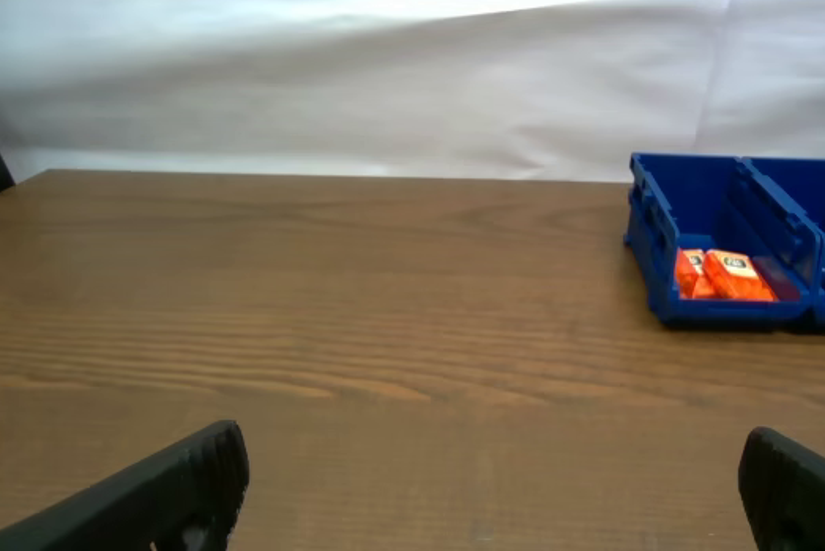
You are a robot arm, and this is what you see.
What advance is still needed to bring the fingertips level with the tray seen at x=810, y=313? 24.8cm.
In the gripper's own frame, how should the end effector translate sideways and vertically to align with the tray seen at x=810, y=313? Right by 21.4cm and down by 11.3cm.
